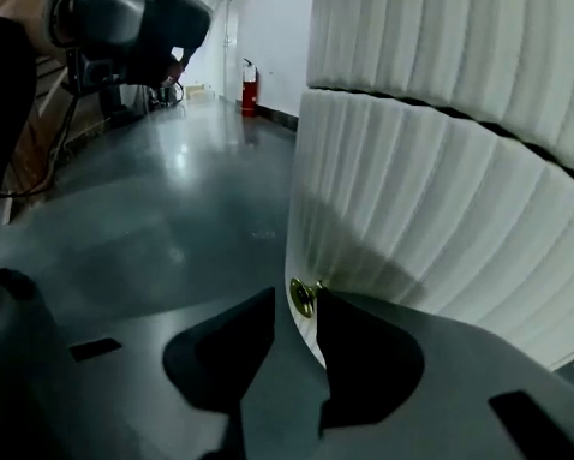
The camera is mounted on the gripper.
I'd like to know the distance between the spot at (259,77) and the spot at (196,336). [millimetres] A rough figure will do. Roughly 1893 millimetres
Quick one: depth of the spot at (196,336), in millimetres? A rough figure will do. Roughly 64 millimetres
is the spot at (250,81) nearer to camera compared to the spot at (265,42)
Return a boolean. False
